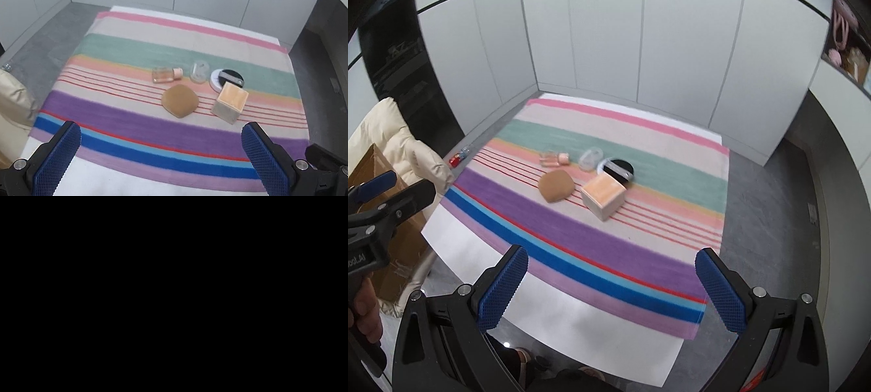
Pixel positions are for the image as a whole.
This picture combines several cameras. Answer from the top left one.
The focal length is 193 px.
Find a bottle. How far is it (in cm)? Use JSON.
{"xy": [165, 74], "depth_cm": 39.2}
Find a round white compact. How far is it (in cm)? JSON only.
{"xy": [215, 81], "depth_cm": 39.2}
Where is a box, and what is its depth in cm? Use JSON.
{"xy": [231, 102], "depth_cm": 32.0}
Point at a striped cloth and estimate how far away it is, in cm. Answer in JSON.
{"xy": [130, 123], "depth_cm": 33.4}
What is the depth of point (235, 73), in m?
0.389
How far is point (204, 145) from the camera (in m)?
0.311
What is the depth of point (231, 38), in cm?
51.5
